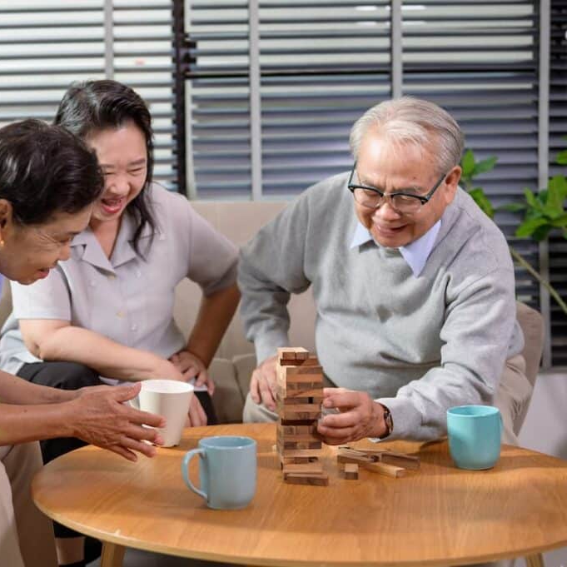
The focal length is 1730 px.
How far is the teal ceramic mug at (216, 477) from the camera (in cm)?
242.6
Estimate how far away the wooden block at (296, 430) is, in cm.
260.4
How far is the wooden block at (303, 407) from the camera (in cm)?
259.7
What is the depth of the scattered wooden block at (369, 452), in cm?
270.9
